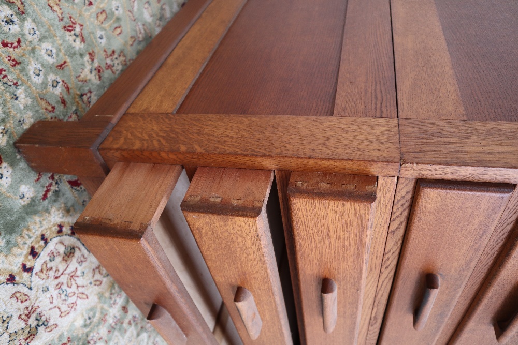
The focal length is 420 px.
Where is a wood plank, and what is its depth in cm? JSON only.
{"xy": [258, 143], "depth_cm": 63.6}
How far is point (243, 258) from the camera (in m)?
0.669
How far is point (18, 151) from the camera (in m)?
0.709
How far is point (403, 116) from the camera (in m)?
0.634
